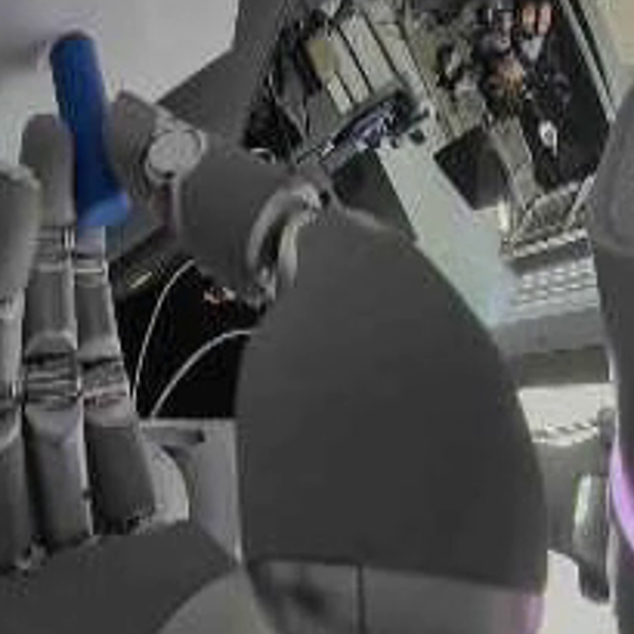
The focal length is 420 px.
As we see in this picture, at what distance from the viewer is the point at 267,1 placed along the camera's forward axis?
0.194 metres

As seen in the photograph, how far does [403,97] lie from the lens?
1.278 m

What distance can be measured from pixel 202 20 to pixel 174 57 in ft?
0.071

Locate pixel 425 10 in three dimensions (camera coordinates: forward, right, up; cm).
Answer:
(211.2, 68.7, 131.3)

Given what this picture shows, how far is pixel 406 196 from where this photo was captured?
323.1 centimetres

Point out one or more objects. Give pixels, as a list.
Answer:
- peg (78,115)

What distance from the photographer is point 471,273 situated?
10.781 ft

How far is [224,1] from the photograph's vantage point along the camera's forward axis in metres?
0.160

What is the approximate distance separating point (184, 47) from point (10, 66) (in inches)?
3.62

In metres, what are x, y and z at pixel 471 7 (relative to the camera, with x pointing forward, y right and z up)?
(2.091, 0.957, 1.317)

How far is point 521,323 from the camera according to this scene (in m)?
3.173

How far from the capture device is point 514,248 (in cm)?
310.5

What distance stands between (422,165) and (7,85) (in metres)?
3.277

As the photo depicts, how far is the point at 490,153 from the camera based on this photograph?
9.565 ft
